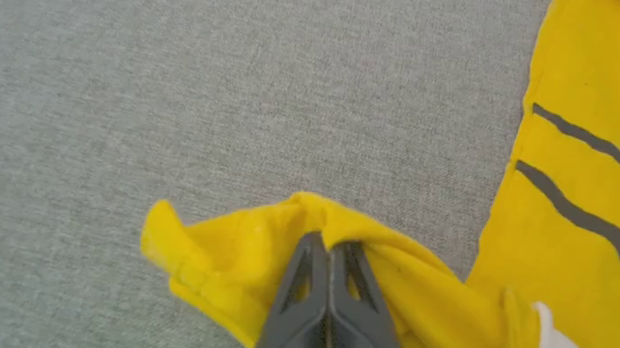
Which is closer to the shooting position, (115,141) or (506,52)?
(115,141)

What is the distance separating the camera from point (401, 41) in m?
0.18

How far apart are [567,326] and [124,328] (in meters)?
0.12

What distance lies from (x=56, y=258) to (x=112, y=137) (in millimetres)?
41

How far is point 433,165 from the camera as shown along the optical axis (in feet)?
0.48

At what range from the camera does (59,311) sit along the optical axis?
116 millimetres

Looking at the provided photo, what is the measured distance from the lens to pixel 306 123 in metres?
0.15

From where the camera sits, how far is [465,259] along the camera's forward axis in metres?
0.13

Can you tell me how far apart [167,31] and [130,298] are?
0.10 m

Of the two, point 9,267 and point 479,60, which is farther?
point 479,60

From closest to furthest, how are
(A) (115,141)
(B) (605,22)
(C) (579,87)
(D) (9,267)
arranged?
(D) (9,267) < (A) (115,141) < (C) (579,87) < (B) (605,22)

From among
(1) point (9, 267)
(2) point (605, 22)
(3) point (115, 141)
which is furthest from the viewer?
(2) point (605, 22)

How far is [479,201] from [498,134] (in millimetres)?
32

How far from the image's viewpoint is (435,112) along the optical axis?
161 millimetres

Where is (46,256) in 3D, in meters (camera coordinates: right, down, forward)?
(-0.071, 0.022, 0.123)

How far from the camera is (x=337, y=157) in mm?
146

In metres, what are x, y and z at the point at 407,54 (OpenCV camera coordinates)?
(0.040, -0.049, 0.179)

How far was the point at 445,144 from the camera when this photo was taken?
0.15m

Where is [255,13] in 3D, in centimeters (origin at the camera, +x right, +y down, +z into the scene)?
(-2.3, -6.7, 18.6)

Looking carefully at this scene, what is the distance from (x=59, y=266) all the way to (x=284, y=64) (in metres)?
0.10

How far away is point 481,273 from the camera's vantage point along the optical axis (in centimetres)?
12.5

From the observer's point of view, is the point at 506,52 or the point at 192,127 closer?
the point at 192,127
